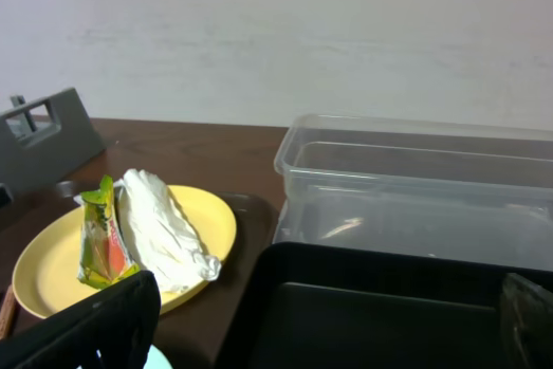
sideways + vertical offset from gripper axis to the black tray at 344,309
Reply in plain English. Move 0.02 meters to the right and 0.15 meters down.
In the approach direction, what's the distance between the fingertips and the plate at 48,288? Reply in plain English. That'd be 0.15 meters.
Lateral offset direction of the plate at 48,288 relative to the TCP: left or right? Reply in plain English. Left, judging by the image.
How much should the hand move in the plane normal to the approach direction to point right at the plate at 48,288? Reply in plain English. In gripper coordinates, pointing the fingers straight at the plate at 48,288 calls for a shift of 0.24 meters to the left and 0.14 meters down.
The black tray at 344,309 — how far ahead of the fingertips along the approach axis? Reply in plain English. The black tray at 344,309 is 0.15 meters ahead.
